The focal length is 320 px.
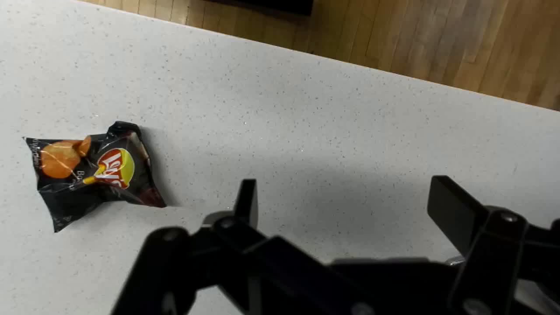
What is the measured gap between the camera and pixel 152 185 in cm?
40.9

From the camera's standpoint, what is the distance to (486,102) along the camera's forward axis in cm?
46.9

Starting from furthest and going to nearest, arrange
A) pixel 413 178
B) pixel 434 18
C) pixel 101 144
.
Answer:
1. pixel 434 18
2. pixel 413 178
3. pixel 101 144

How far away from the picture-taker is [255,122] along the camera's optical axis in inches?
17.45

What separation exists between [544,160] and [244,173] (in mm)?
468

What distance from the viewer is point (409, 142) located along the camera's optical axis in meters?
0.473

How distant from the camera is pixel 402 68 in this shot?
134.9cm

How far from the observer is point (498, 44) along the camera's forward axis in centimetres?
137.3

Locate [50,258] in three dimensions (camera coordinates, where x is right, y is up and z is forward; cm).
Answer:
(-33.5, -15.1, 46.1)

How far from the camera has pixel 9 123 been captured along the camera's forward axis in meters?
0.413

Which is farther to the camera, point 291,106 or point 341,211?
point 341,211

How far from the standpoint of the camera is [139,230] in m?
0.464

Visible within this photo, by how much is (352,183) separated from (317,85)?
15.5cm

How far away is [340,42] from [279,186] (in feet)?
3.273

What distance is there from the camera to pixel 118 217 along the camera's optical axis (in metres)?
0.456

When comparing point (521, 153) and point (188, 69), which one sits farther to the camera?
point (521, 153)

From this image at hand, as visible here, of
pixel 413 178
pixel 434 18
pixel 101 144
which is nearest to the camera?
pixel 101 144

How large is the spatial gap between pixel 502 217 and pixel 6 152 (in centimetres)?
53.9

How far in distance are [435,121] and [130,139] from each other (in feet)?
1.376

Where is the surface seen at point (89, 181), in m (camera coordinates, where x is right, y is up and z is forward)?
(-0.232, -0.033, 0.382)

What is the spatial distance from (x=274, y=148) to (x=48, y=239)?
1.131ft

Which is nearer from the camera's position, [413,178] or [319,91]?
[319,91]

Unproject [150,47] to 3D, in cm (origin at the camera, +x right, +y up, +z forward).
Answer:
(-16.9, 13.6, 40.7)
